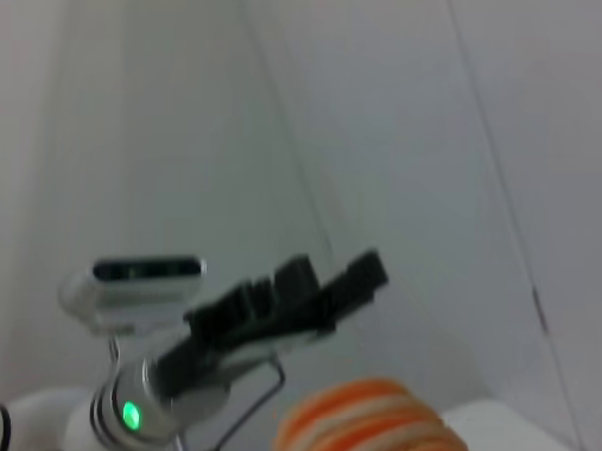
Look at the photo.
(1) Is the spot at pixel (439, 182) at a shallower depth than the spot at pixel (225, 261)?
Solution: yes
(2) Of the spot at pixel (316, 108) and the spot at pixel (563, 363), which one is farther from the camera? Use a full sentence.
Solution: Of the spot at pixel (563, 363) and the spot at pixel (316, 108), the one sitting further away is the spot at pixel (316, 108).
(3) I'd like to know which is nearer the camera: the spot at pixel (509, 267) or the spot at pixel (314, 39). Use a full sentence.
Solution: Looking at the spot at pixel (509, 267) and the spot at pixel (314, 39), the camera sits closer to the spot at pixel (509, 267).
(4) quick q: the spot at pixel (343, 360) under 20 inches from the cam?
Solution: no
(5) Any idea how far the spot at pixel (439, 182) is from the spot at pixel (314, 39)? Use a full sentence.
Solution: Going straight from the spot at pixel (439, 182) to the spot at pixel (314, 39) covers 12.4 inches.
